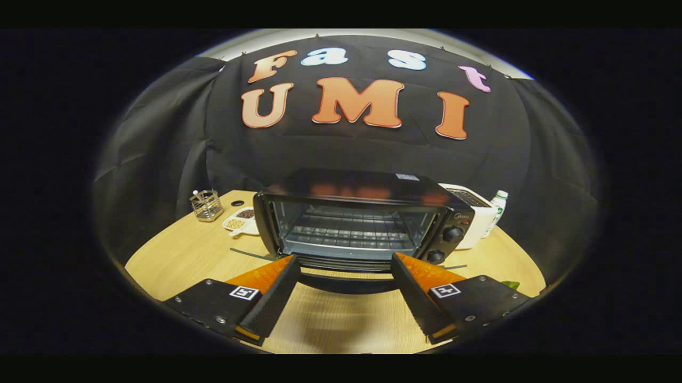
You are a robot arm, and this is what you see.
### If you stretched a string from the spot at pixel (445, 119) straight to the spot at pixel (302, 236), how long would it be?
It's about 75.4 cm.

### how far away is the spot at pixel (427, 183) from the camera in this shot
35.8 cm or so.

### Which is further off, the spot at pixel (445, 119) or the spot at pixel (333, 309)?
That would be the spot at pixel (445, 119).

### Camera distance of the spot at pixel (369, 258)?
It's roughly 34.3 cm from the lens.

